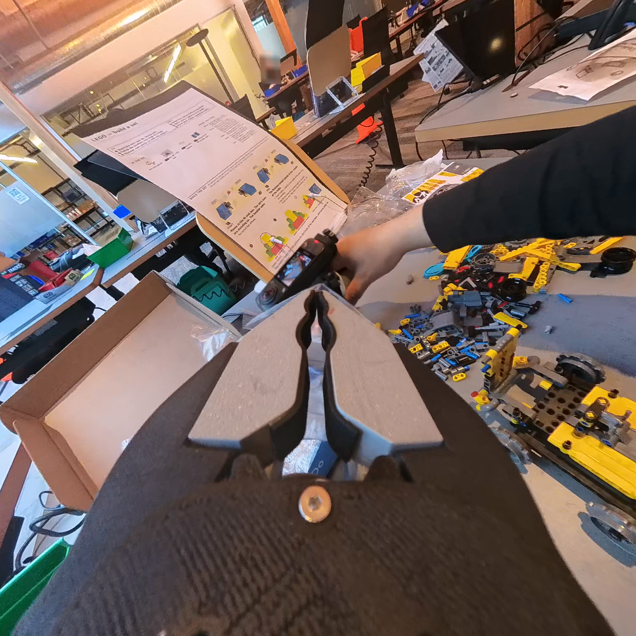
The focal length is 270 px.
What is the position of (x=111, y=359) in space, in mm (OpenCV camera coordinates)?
(-382, 77, 493)

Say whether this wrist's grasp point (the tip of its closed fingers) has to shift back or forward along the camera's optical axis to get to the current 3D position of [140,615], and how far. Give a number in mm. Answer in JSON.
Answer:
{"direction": "back", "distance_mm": 114}

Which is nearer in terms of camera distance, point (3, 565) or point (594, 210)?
point (594, 210)

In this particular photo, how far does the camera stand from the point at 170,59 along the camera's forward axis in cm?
475.3

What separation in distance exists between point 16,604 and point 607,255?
0.82 m

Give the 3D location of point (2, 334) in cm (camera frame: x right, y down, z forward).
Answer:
(-177.8, 9.1, 150.5)

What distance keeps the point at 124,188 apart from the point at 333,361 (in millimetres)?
1775

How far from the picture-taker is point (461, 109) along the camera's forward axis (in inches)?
28.54

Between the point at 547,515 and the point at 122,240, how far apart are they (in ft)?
6.97

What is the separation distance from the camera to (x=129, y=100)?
488.5 cm

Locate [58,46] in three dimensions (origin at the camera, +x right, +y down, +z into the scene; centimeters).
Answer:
(-389.0, -407.4, 400.0)

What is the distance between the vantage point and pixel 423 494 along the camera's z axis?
51 millimetres

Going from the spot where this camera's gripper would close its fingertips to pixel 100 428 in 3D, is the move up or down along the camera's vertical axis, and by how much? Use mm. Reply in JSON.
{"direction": "down", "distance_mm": 194}

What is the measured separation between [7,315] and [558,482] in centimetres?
271.6

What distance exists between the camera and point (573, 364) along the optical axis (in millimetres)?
270

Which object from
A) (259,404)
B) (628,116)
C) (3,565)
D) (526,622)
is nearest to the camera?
(526,622)

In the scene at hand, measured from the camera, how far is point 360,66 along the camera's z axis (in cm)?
197.5

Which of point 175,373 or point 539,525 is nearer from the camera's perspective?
point 539,525

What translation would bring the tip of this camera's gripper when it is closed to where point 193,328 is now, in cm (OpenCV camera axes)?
(-23.6, 3.5, 35.5)

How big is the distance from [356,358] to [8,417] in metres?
0.61

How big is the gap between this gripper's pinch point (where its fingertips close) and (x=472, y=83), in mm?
940

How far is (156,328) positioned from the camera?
0.52m

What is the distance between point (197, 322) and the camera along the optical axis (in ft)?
1.69

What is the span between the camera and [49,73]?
413.4 centimetres

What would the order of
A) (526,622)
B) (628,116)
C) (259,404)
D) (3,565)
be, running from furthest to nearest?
(3,565) → (628,116) → (259,404) → (526,622)

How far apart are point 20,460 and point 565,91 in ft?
4.24

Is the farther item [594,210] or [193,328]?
[193,328]
